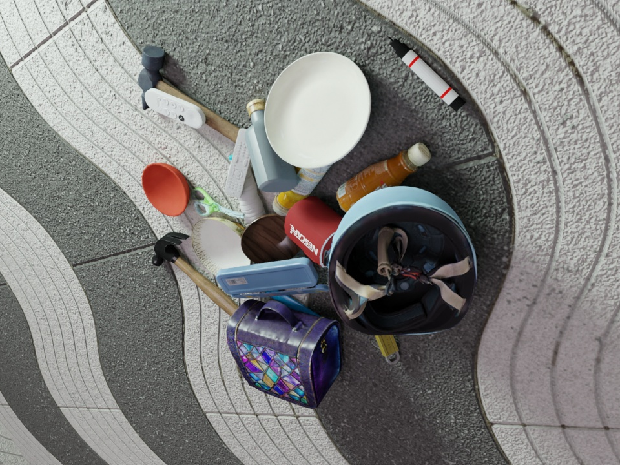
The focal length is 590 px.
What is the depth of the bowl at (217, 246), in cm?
120.6
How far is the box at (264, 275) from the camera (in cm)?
115.0
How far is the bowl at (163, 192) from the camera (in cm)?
124.4
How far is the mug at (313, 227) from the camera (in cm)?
104.4
